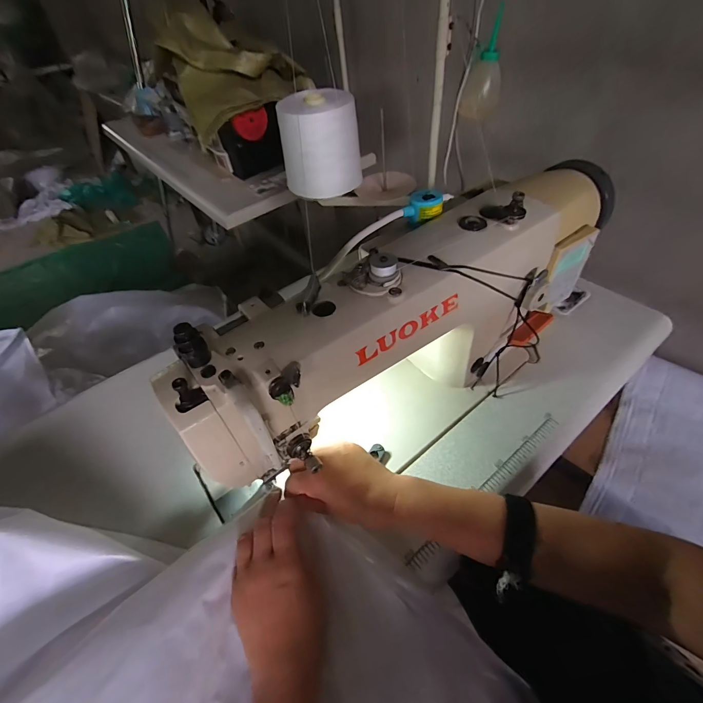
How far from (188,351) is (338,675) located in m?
0.308

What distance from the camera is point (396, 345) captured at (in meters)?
0.343

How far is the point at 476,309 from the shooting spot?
40.3cm

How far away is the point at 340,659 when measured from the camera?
324 mm

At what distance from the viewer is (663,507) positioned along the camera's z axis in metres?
0.588

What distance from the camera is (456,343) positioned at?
462 mm

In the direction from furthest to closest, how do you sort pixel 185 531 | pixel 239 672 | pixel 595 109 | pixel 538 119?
1. pixel 538 119
2. pixel 595 109
3. pixel 185 531
4. pixel 239 672

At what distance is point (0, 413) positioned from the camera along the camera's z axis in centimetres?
98.1

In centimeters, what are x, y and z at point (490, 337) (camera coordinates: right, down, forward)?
(18.5, -1.9, 48.4)

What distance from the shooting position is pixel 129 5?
5.191 feet

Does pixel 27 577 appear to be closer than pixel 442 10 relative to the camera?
Yes

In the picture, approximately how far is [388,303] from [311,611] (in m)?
0.285

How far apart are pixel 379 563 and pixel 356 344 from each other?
0.231 metres

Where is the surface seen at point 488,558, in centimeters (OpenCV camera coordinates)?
(12.2, 18.5, 32.4)

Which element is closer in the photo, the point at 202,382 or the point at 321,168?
the point at 202,382

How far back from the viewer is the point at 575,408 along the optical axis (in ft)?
1.683

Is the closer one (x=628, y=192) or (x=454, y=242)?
(x=454, y=242)

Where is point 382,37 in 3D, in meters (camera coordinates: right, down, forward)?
(0.092, -0.929, 1.076)

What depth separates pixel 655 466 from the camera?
634mm

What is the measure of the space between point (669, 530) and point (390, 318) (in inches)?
24.18

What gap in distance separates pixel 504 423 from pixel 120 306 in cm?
144.3

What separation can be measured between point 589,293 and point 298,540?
62.9 centimetres

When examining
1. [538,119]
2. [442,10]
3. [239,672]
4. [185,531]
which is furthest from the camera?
[538,119]
